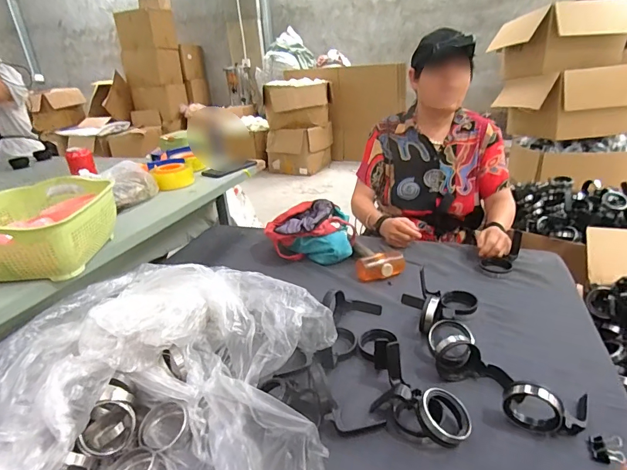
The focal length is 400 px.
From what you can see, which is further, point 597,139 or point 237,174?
point 597,139

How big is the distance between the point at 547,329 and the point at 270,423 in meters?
0.537

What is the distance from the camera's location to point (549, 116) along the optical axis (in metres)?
2.028

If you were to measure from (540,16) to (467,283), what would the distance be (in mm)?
1924

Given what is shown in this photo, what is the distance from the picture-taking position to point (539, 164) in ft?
6.959

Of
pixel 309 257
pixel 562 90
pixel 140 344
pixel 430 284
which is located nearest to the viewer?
pixel 140 344

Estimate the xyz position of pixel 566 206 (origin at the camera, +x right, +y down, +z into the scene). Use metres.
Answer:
(0.823, -0.093, 1.293)

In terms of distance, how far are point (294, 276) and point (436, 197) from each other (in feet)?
1.662

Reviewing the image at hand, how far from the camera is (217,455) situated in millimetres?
507

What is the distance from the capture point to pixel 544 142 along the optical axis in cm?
211.7

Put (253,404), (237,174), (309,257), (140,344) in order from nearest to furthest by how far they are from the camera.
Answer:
1. (253,404)
2. (140,344)
3. (309,257)
4. (237,174)

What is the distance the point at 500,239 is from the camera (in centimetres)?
93.3

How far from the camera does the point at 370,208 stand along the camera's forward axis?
1.270m

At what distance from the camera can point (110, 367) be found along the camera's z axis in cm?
55.2

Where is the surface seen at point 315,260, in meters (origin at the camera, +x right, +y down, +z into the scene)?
(0.004, 0.064, 0.995)

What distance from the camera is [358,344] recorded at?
707mm

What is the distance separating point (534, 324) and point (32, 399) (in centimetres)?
79.2

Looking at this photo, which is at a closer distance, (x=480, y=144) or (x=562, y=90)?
(x=480, y=144)

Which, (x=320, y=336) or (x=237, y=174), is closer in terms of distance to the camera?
(x=320, y=336)

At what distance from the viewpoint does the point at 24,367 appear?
0.491m

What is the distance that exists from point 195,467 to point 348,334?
32.7 centimetres

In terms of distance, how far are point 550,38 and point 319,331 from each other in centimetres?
219.4

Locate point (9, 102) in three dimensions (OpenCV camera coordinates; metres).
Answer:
(-1.495, -0.654, 1.957)
